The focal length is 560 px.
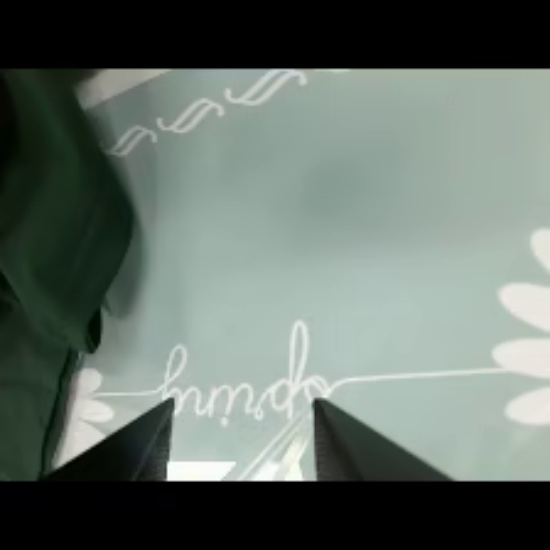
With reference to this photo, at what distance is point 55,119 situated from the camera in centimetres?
23.6

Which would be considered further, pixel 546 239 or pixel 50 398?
pixel 50 398

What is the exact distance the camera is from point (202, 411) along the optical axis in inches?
10.86

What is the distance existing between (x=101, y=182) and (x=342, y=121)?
0.107m

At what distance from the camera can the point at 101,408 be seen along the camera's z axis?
31.0 centimetres

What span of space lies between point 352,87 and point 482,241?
0.230 ft

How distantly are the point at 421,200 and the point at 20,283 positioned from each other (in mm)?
180

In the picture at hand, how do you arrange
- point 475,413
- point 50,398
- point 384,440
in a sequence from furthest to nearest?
point 50,398 > point 475,413 > point 384,440

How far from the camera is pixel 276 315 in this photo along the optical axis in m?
0.239

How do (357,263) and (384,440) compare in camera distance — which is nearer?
(384,440)

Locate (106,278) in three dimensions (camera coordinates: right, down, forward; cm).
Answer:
(-6.2, -1.3, 26.5)

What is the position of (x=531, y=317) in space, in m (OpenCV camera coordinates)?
(0.100, 0.004, 0.192)

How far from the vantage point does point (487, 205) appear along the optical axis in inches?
7.46

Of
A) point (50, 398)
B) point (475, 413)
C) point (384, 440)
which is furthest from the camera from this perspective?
point (50, 398)

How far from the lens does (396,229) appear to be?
206 mm

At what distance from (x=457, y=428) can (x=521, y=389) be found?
29 millimetres

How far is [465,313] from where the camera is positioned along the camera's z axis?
0.203 metres

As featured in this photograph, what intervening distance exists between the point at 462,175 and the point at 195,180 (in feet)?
0.348

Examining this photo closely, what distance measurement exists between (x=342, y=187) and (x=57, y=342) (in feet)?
0.568

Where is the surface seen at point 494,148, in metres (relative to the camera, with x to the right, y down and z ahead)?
(0.083, -0.051, 0.183)

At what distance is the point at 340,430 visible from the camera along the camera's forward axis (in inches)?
6.42

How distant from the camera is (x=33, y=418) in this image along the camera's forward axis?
333mm
